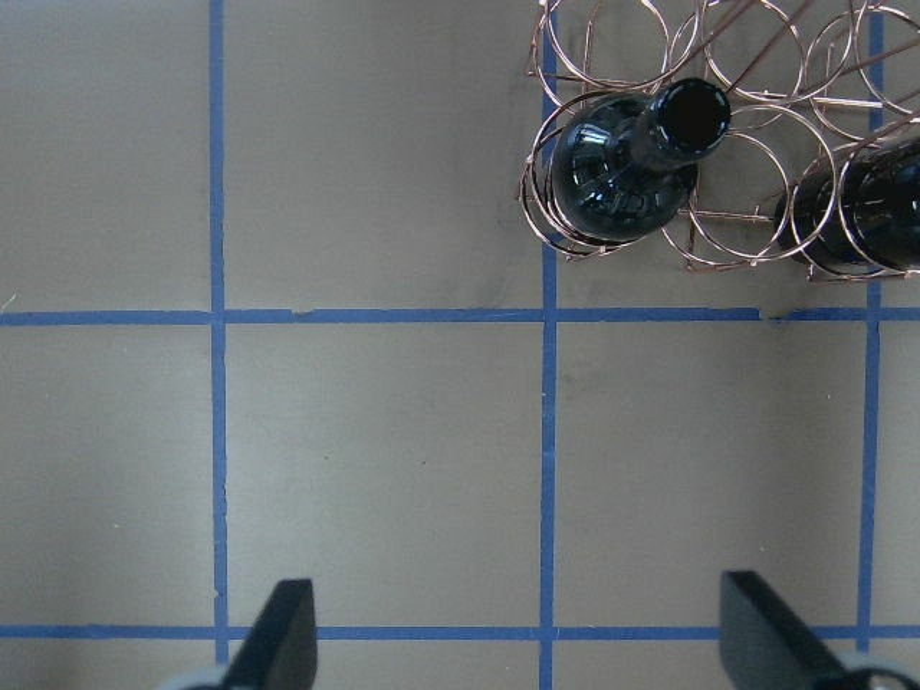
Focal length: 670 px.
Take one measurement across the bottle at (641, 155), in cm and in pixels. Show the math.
True size ≈ 6.8 cm
Edge pixels: (574, 116), (694, 186)
Size in the image = √((694 - 574)² + (186 - 116)²) = 139 px
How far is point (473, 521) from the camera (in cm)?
49.7
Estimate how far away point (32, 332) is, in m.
0.493
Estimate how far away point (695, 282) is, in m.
0.488
